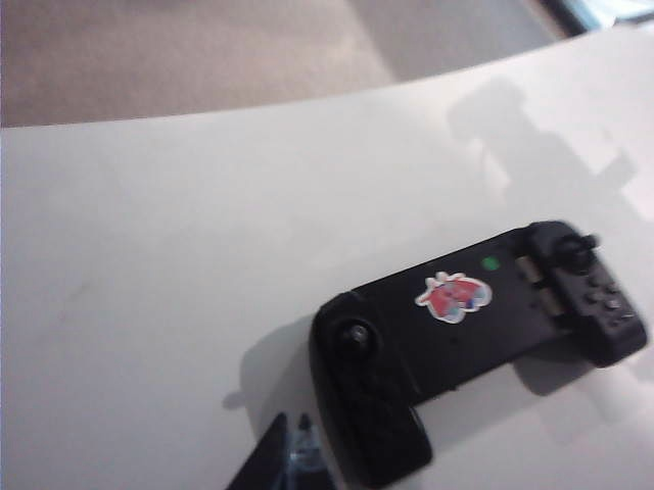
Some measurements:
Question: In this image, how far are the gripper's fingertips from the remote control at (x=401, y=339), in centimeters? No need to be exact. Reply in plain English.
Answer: Right now, the remote control at (x=401, y=339) is 20 cm from the gripper tips.

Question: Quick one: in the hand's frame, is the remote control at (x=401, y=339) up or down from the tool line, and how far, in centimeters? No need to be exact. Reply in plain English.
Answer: For the arm to point straight at the remote control at (x=401, y=339), its up/down shift in the gripper's frame is 11 cm down.

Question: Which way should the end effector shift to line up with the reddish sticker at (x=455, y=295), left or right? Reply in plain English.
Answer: Aligning the TCP with the reddish sticker at (x=455, y=295) requires a shift to the right.

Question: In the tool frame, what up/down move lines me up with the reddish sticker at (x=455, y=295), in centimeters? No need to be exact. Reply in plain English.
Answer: The TCP, moving up or down in gripper coordinates to center on the reddish sticker at (x=455, y=295), needs to go 10 cm down.

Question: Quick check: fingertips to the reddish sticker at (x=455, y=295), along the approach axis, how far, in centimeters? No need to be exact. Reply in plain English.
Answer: Along the gripper's pointing direction, the reddish sticker at (x=455, y=295) lies ahead of the fingertips by 19 cm.

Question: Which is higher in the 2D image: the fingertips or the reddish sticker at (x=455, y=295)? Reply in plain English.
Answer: The reddish sticker at (x=455, y=295) is higher in the 2D image.

